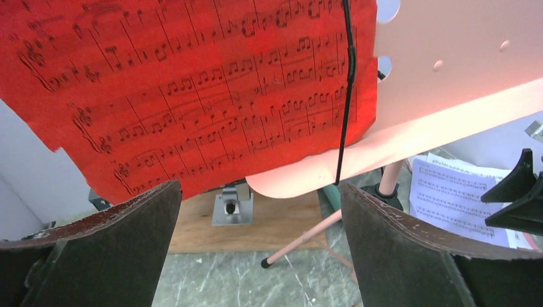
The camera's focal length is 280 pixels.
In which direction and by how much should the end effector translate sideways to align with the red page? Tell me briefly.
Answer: 44mm to the left, more or less.
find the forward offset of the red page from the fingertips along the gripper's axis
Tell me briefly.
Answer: 51mm.
